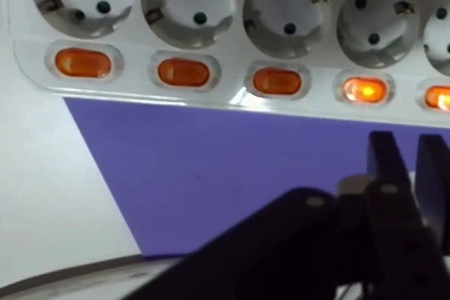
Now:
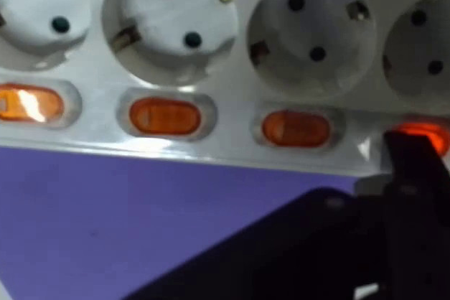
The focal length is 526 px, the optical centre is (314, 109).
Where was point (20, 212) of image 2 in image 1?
[145, 161]
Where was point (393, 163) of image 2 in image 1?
on the gripper
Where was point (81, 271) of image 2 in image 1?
[185, 208]
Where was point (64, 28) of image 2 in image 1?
[202, 21]
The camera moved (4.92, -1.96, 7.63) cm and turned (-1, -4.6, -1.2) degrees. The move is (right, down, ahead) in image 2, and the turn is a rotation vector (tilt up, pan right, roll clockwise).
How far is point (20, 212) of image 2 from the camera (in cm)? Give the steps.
Match in image 1: (145, 161)
Lens distortion: small
Without the rotation = (145, 161) rotated by (1, 4.6, 1.2) degrees = (190, 148)
Disparity in x = 190 - 20 = 170 px
Pixels from centre = 190 - 314 = -124 px
Depth = (focal length · move right - pixels from centre · move ahead) / disparity = (526 · 4.92 - (-124) · 7.63) / 170 = (2587.92 - (-946.12)) / 170 = 3534.04 / 170 = 20.8 cm
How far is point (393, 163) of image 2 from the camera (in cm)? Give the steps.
Match in image 1: it moves with the camera, so can't triangulate
Estimated depth ≈ 14.7 cm
